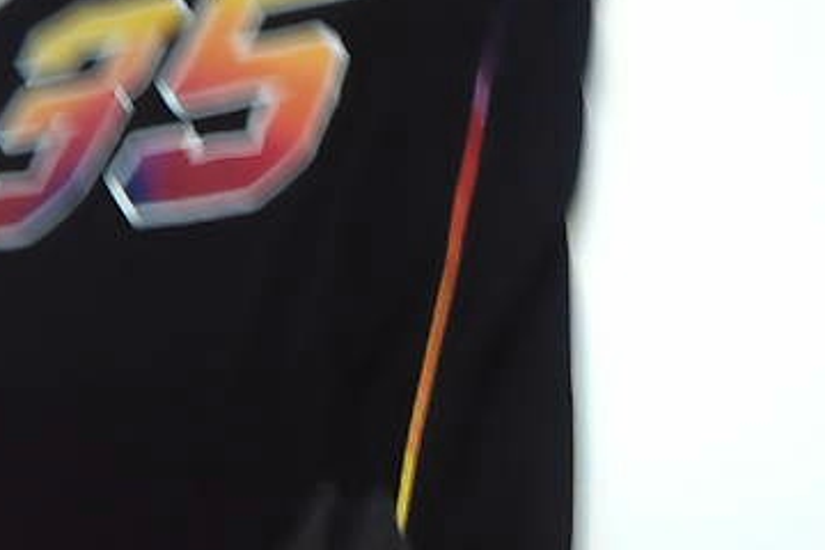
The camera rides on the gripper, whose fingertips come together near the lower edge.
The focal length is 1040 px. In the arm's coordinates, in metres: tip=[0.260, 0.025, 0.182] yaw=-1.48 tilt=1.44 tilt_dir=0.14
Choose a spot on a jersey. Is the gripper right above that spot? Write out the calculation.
Jersey: pixel (173, 338)
Going straight down, the gripper lands: below the image
Offset right in the image ~ -0.163 m
Offset up in the image ~ 0.183 m
Image right, in the arm's axes = (cos(yaw), sin(yaw)) = (cos(-1.48), sin(-1.48)) = (0.091, -0.996)
Image up, in the arm's axes = (-sin(yaw), cos(yaw)) = (0.996, 0.091)
Move = offset right * image right + offset up * image up = -0.163 * (0.091, -0.996) + 0.183 * (0.996, 0.091) = (0.167, 0.179) m
Goal = tip + move = (0.260, 0.025) + (0.167, 0.179) = (0.427, 0.204) m
Length of the move = sqrt(0.167**2 + 0.179**2) = 0.245 m
Lined up (within 0.02 m)? 0.245 >= 0.02, so no
